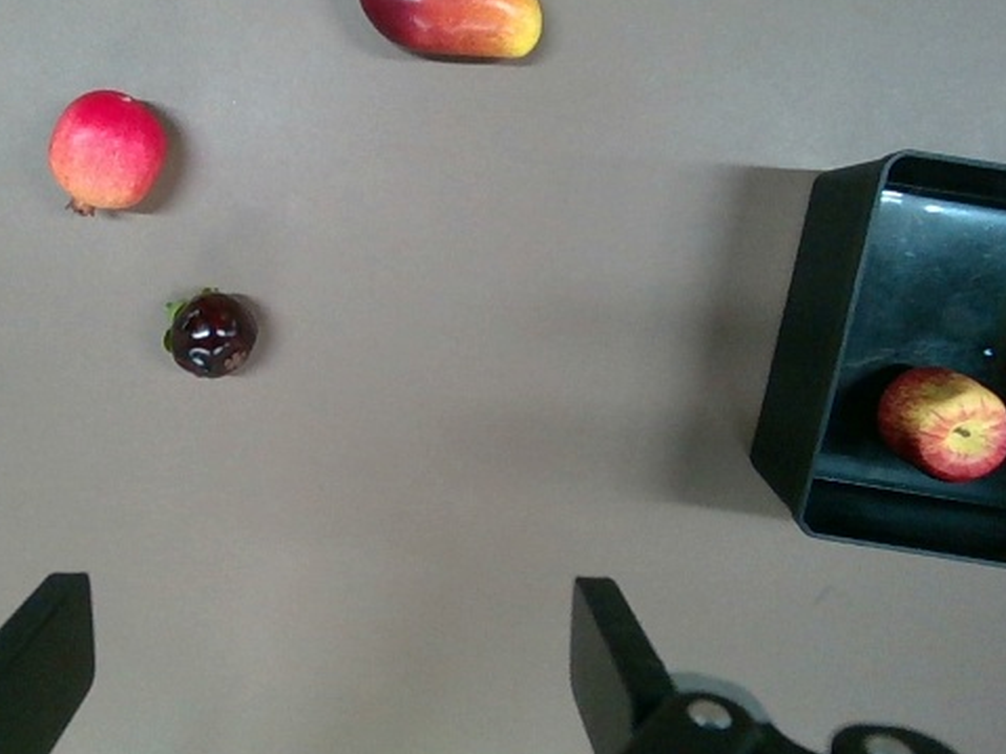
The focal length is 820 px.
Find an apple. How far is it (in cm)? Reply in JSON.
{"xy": [944, 425], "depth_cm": 52.5}
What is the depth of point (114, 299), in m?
0.609
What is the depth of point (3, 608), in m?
0.651
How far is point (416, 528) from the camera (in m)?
0.626
